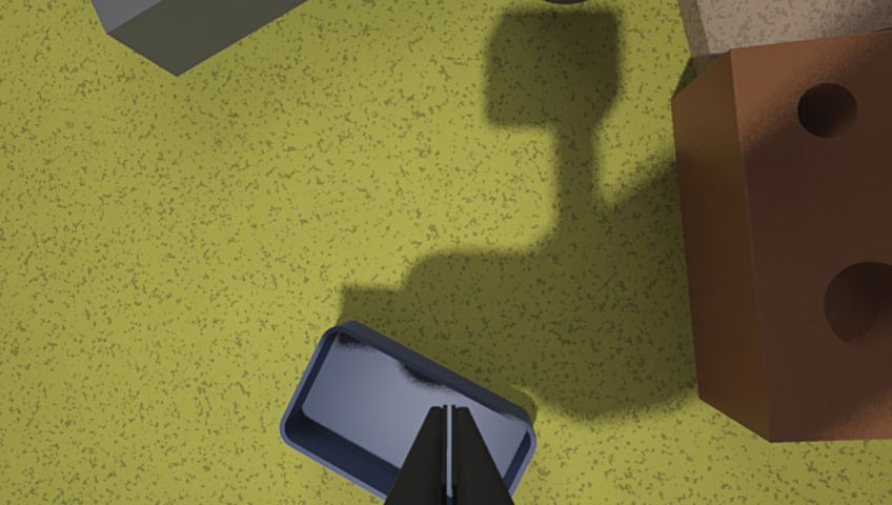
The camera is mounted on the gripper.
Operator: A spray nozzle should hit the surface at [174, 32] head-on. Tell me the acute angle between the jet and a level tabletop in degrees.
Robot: 0
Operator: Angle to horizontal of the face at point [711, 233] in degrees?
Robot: 90
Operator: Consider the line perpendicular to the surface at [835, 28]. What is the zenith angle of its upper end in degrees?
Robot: 0
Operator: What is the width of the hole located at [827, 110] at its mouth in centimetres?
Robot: 1.5
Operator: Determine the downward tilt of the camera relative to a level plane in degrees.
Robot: 84
